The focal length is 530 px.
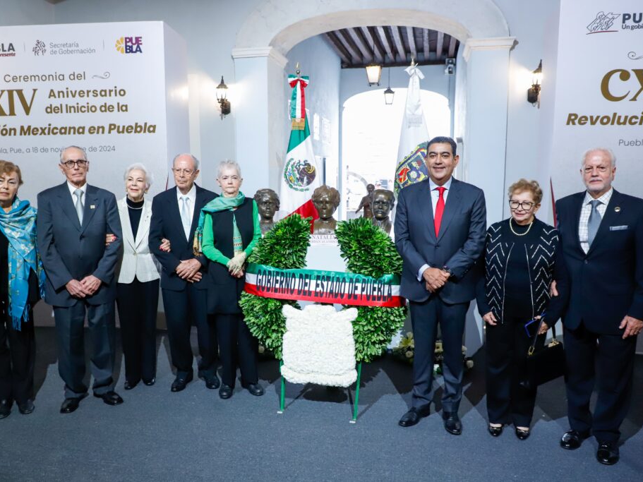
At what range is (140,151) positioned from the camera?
461 cm

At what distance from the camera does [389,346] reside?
4218 mm

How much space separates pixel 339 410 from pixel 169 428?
1.03m

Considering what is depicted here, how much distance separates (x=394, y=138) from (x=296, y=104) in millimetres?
9191

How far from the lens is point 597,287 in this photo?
8.63 ft

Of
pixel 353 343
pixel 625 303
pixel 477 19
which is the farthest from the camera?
pixel 477 19

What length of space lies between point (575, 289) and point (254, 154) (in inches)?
149

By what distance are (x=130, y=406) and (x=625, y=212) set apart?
3052mm

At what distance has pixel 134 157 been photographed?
462 centimetres

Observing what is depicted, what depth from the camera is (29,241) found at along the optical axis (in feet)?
10.4

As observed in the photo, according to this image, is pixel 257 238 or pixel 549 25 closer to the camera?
pixel 257 238

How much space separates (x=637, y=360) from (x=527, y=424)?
2.07 m

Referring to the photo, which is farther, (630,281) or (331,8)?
(331,8)

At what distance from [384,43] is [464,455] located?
974 centimetres

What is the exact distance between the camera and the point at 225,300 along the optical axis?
3.36m

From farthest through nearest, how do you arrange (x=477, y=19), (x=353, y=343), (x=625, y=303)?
1. (x=477, y=19)
2. (x=353, y=343)
3. (x=625, y=303)

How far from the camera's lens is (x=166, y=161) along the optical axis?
15.1 ft

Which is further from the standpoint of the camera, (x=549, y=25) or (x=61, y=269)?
(x=549, y=25)

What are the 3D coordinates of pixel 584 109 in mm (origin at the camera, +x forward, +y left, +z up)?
(4105, -2034, 1018)

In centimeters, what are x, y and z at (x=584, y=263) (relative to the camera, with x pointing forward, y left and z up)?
(266, -132, -11)

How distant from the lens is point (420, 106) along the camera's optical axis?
226 inches

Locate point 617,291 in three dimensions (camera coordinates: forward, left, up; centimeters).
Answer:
(260, -146, -25)

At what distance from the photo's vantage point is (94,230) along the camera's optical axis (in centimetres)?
323
